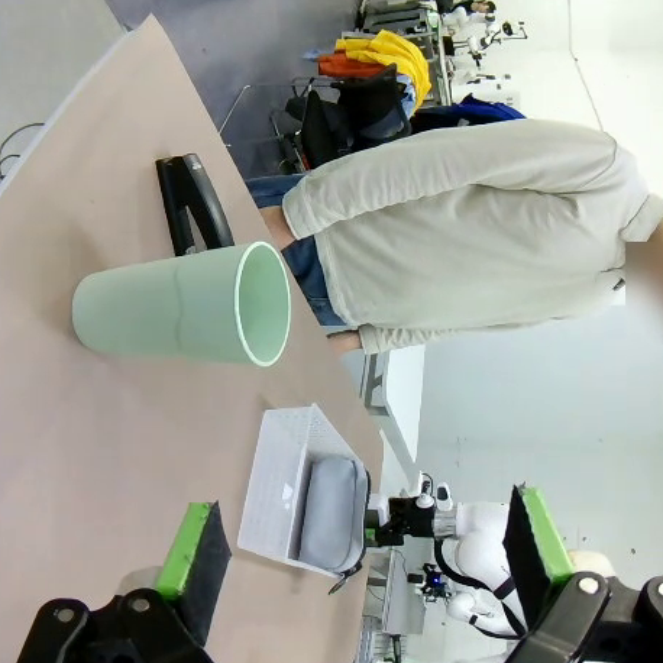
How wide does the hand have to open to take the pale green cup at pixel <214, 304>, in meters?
About 0.069 meters, judging by the image.
